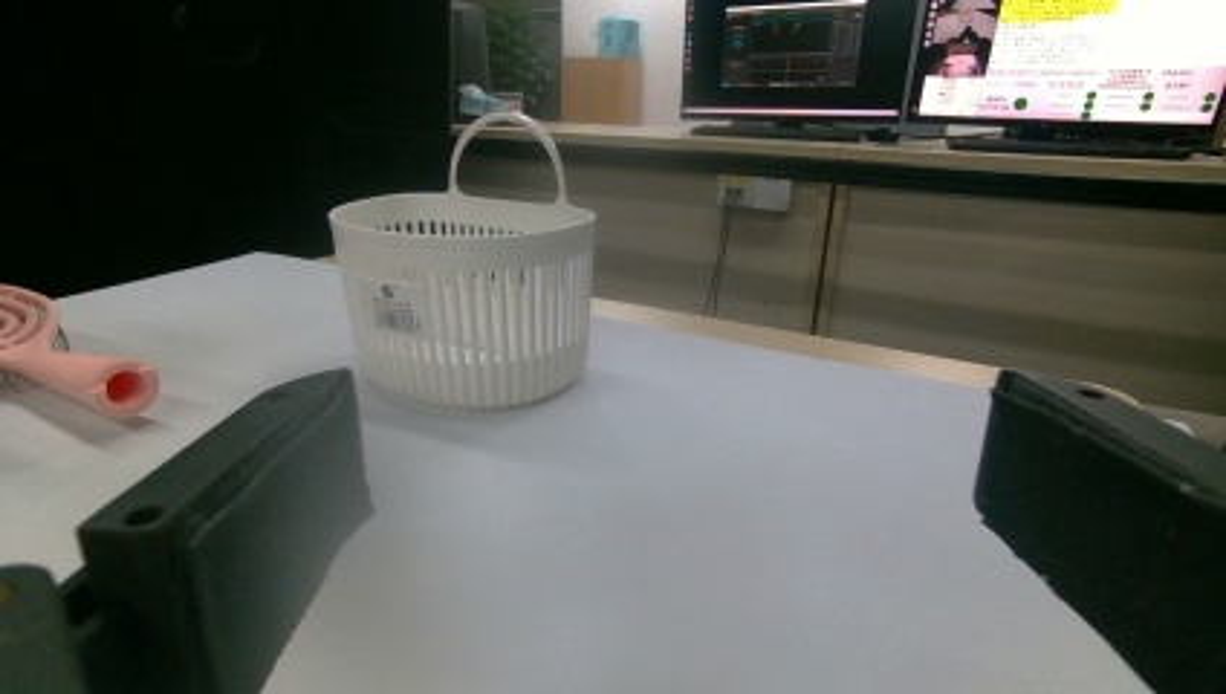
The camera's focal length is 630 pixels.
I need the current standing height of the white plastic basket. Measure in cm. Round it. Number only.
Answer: 10
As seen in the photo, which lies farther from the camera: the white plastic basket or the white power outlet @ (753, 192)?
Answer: white power outlet
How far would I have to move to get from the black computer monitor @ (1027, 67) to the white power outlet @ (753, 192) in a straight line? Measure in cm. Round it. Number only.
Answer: 69
